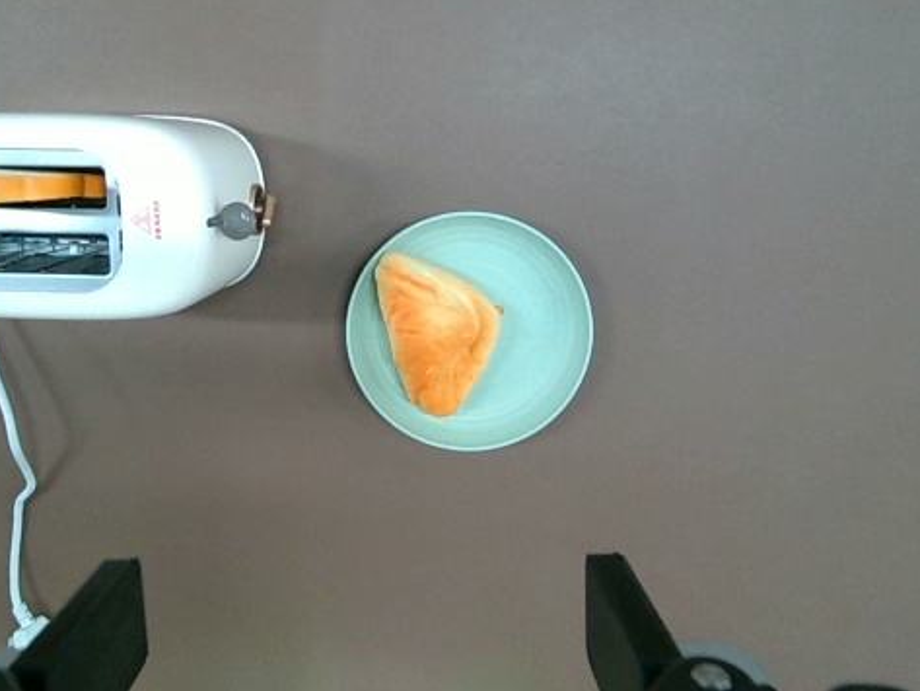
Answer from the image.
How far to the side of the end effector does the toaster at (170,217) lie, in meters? Approximately 0.147 m to the left.
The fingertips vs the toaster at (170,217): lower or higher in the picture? In the picture, the fingertips appear lower than the toaster at (170,217).
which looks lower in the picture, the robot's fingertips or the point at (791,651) The point at (791,651) is lower in the picture.
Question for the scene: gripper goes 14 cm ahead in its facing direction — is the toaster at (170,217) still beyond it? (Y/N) Y
